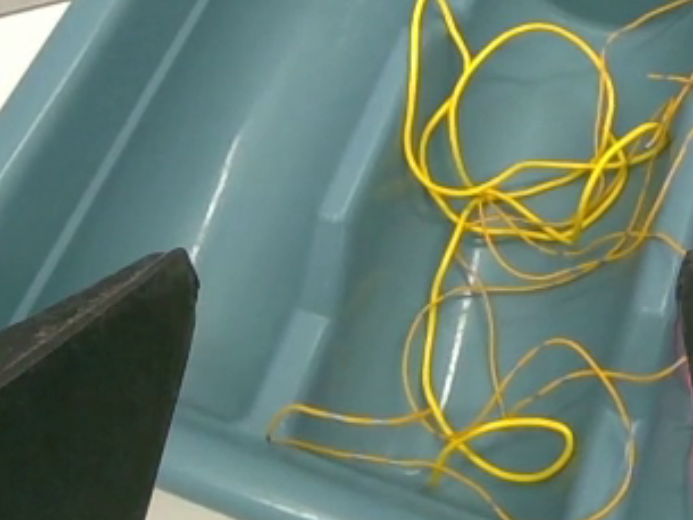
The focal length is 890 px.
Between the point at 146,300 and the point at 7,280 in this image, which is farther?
the point at 7,280

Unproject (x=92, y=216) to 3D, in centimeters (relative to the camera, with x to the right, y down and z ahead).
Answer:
(-10.5, -1.9, 38.7)

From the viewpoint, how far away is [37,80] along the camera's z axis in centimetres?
36.5

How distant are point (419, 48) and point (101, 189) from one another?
147mm

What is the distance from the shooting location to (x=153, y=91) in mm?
401

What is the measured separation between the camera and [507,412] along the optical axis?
1.159ft

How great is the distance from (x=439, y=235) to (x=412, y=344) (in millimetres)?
47

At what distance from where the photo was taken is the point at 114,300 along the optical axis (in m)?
0.13

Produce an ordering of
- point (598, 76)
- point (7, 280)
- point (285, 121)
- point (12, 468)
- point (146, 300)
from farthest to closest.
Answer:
point (285, 121) → point (598, 76) → point (7, 280) → point (146, 300) → point (12, 468)

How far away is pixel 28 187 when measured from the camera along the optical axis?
0.36 metres

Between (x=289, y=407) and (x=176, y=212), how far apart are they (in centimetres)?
11.9

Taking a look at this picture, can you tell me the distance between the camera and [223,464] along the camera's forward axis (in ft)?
0.96

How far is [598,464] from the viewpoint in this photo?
30.3cm

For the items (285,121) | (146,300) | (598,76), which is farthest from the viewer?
(285,121)

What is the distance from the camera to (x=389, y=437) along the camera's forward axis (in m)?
0.36

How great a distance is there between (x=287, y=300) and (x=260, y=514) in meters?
0.09

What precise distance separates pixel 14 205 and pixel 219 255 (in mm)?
88

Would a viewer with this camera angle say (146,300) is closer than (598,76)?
Yes

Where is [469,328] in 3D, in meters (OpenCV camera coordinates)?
(0.052, 0.028, 0.372)

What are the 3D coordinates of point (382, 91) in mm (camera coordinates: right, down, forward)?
(15, -67, 351)

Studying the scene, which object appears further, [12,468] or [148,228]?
[148,228]

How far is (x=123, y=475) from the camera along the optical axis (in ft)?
0.43

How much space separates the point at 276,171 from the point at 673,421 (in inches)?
8.17
